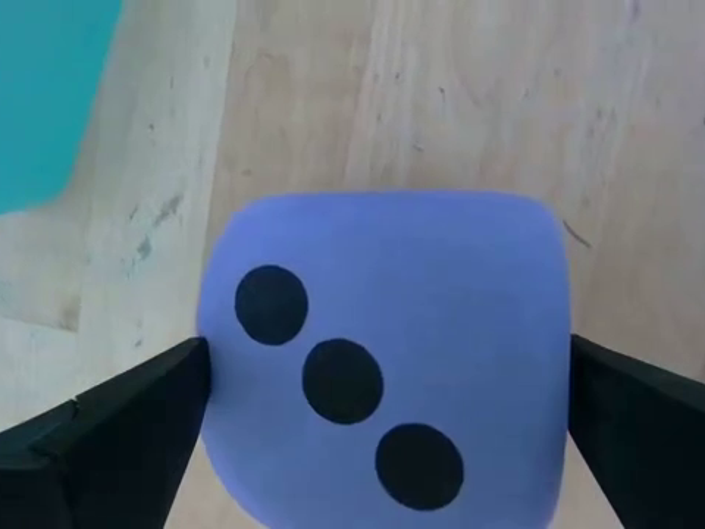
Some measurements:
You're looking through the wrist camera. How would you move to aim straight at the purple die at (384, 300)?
Right: 0.1 cm; up: 1.4 cm
